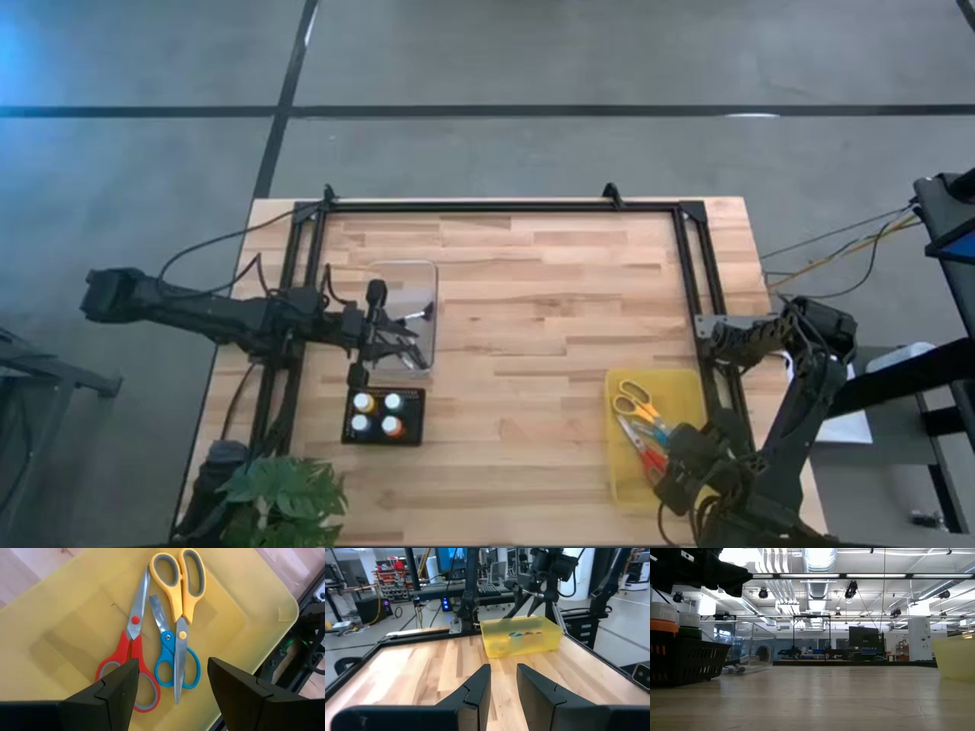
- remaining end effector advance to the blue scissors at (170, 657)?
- The approach-axis offset between the TCP and the blue scissors at (170, 657) is 3.3 inches.
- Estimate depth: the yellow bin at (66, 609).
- From the lens, the yellow bin at (66, 609) is about 7.4 inches away.
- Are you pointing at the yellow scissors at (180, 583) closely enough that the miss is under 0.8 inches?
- no
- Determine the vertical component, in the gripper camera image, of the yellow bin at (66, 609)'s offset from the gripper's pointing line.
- In the end effector frame, the vertical misalignment between the approach axis and the yellow bin at (66, 609) is 0.8 inches up.
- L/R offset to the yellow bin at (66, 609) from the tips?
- The sideways correction needed to align the end effector with the yellow bin at (66, 609) is 4.7 inches to the left.
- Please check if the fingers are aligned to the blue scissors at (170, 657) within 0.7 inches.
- no
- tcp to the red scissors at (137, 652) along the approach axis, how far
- The along-axis distance from the fingertips to the red scissors at (137, 652) works out to 3.1 inches.
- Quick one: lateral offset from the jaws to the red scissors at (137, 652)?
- I need to move sideways to line up with the red scissors at (137, 652), and the move is 1.5 inches to the left.
